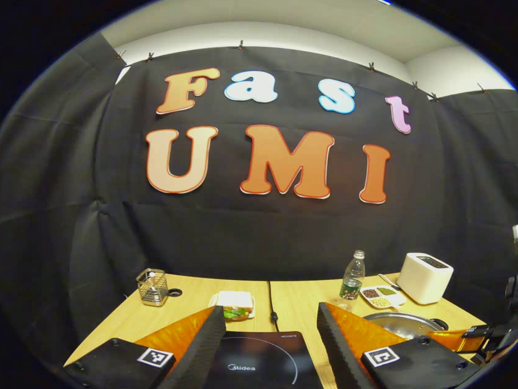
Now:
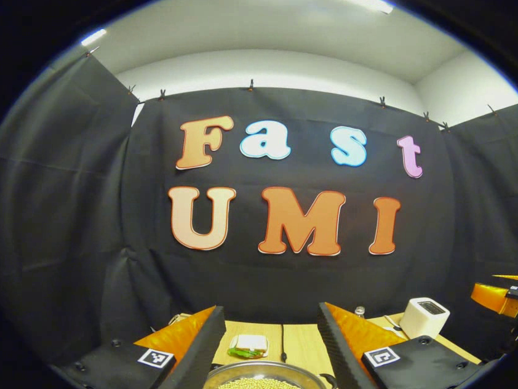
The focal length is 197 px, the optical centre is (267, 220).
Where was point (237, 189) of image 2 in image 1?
[219, 128]
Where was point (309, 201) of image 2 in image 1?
[296, 140]
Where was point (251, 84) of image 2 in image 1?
[240, 43]
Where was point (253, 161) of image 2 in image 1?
[238, 104]
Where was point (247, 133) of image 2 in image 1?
[233, 80]
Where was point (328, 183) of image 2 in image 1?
[316, 125]
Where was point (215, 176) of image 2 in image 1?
[196, 119]
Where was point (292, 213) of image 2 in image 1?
[278, 151]
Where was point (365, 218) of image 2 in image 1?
[355, 162]
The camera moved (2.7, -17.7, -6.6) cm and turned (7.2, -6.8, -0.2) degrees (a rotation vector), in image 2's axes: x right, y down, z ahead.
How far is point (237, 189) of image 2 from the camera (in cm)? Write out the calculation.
In image 1: (219, 128)
Lens distortion: too large to triangulate
Depth ≈ 83.7 cm
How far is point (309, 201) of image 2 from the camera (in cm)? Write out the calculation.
In image 1: (296, 140)
Lens distortion: too large to triangulate
Depth ≈ 82.2 cm
